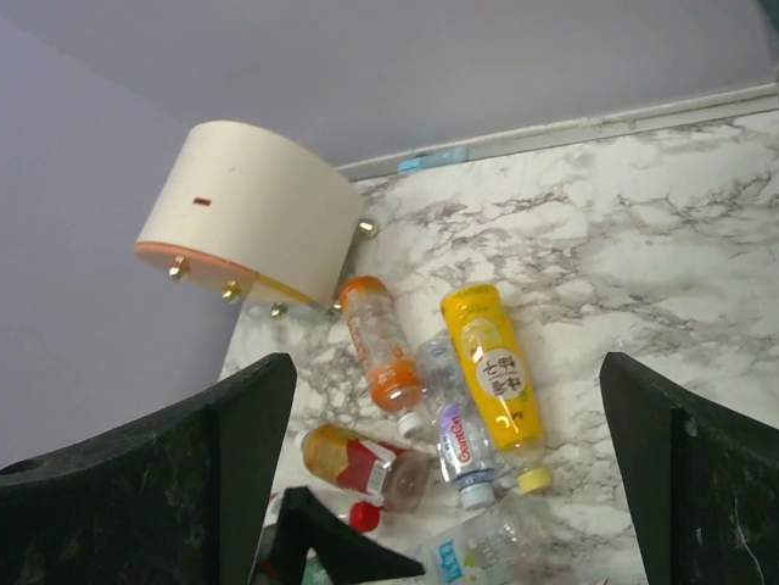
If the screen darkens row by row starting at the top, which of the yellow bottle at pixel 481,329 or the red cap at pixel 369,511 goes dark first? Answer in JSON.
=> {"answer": "the yellow bottle"}
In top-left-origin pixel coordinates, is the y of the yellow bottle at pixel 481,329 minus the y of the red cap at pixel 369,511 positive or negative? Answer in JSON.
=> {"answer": "negative"}
